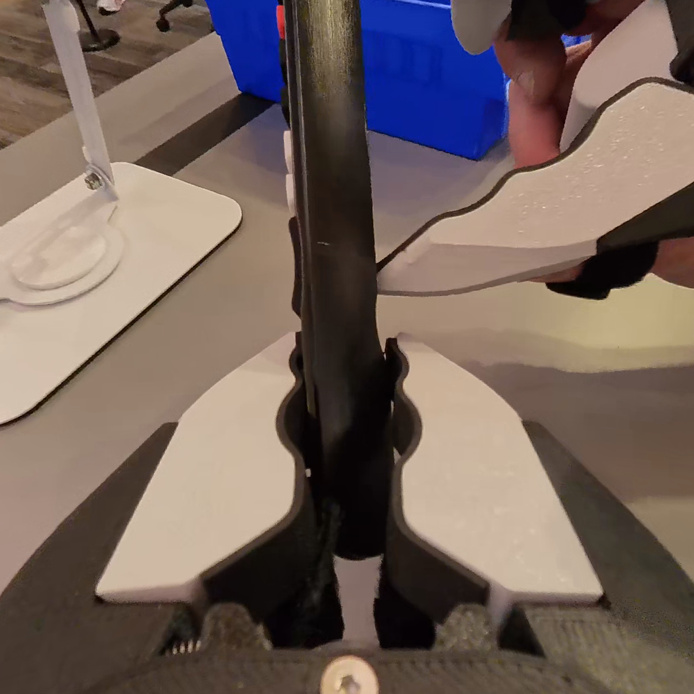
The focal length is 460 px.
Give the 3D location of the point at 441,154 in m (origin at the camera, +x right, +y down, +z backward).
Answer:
(0.079, -0.155, -0.389)

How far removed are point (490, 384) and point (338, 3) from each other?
0.619 feet

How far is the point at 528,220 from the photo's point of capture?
0.112 m

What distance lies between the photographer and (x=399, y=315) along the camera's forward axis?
0.283 meters

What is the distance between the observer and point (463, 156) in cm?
38.2

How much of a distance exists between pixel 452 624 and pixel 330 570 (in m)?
0.046

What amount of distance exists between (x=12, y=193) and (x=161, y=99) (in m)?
0.179

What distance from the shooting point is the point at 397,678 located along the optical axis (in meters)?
0.048

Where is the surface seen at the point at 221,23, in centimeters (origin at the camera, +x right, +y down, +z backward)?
(-11.1, -28.6, -43.2)

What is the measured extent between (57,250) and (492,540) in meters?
0.359

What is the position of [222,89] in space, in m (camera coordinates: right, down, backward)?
(-0.127, -0.263, -0.495)

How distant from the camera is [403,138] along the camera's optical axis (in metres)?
0.405

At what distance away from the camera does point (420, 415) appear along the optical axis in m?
0.092

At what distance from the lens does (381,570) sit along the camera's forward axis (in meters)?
0.191

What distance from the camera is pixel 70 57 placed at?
0.282m

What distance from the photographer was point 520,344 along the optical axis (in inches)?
10.31
